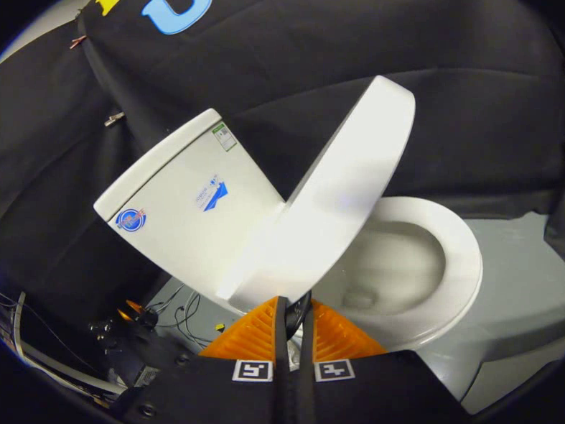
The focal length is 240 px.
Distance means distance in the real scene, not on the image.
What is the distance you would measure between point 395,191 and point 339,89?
1.369ft

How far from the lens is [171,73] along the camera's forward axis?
711 mm

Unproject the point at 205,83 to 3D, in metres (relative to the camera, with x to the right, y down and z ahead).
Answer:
(-0.284, -0.525, 0.694)

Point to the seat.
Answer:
(464, 260)

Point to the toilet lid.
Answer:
(332, 188)

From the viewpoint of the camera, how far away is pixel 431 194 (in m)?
0.642

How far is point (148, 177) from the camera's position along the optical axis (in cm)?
35.1

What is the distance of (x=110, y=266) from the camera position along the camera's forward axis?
35.13 inches

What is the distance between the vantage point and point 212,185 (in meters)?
0.442

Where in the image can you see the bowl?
(396, 267)

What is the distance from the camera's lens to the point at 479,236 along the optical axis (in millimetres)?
460

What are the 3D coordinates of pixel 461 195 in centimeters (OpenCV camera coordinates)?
(55.0, -5.5, 57.4)

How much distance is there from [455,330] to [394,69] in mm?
719

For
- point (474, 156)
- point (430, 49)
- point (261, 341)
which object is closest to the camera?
point (261, 341)

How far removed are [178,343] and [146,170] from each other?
36.26 inches

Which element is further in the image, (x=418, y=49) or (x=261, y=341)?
(x=418, y=49)

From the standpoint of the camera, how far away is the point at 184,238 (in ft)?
1.309

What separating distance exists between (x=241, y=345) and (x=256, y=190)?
0.447 m

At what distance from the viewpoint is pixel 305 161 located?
785 mm
